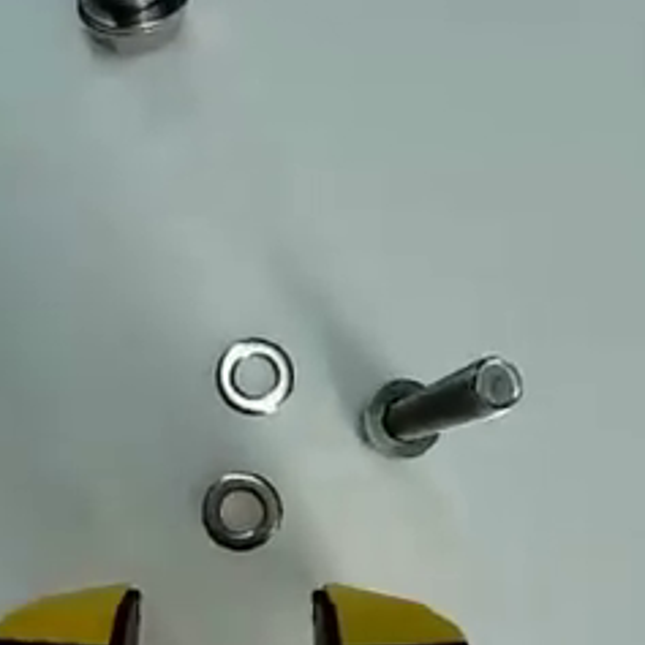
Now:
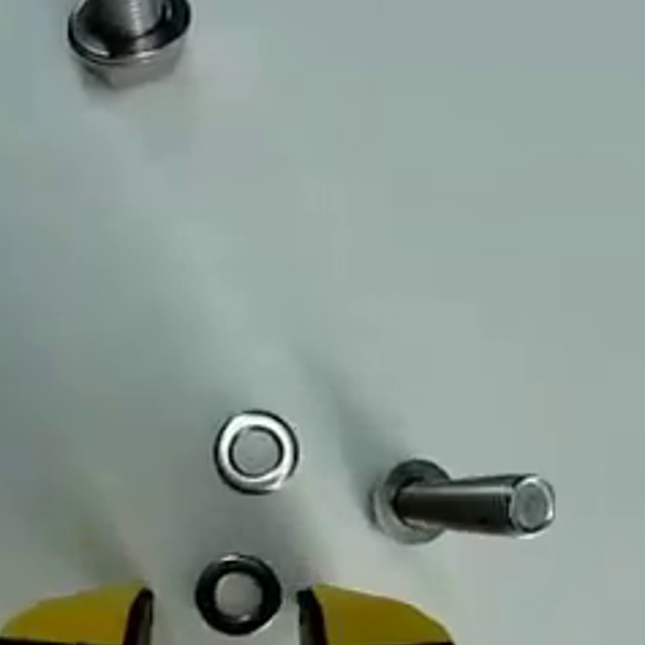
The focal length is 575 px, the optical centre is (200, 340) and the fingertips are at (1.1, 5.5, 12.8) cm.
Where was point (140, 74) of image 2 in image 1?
[144, 43]
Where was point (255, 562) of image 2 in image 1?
[257, 479]
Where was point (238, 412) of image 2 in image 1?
[237, 340]
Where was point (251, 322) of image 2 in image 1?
[248, 260]
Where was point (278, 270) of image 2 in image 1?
[272, 214]
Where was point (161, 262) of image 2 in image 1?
[166, 210]
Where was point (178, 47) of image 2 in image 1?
[178, 18]
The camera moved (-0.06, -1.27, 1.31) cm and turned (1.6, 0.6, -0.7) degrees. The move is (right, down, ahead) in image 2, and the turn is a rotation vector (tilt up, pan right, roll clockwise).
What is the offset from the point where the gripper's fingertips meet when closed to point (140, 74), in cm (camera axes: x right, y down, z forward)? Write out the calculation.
In image 1: (144, 43)
Lens distortion: too large to triangulate
Estimated depth ≈ 15.3 cm
Right of the camera ≈ -1.7 cm
Down from the camera ≈ -7.7 cm
Offset = (right, down, depth) - fingertips = (-1.7, -7.7, 15.3) - (1.1, 5.5, 12.8) = (-2.8, -13.2, 2.5) cm
Would closing now pinch that exact spot? no
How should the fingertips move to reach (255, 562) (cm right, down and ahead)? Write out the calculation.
In image 1: (257, 479)
Lens distortion: too large to triangulate
Estimated depth ≈ 12.6 cm
Right of the camera ≈ 1.3 cm
Down from the camera ≈ 5.2 cm
Offset = (right, down, depth) - fingertips = (1.3, 5.2, 12.6) - (1.1, 5.5, 12.8) = (0.2, -0.3, -0.2) cm
Would closing now pinch that exact spot? yes
